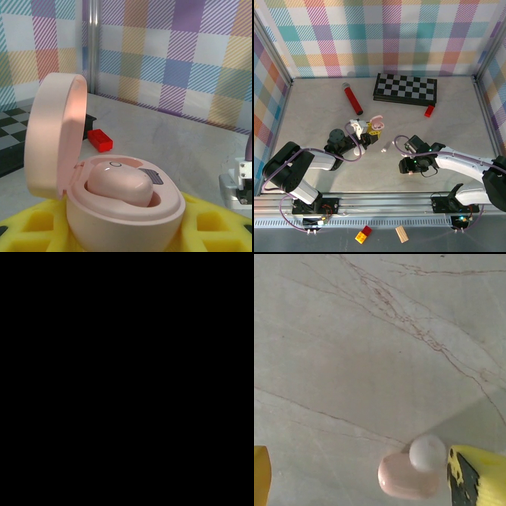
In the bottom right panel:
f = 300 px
- the loose pink earbud at 408,473 z distance from camera: 11.0 cm
- the loose pink earbud at 408,473 offset left or right: right 1.9 cm
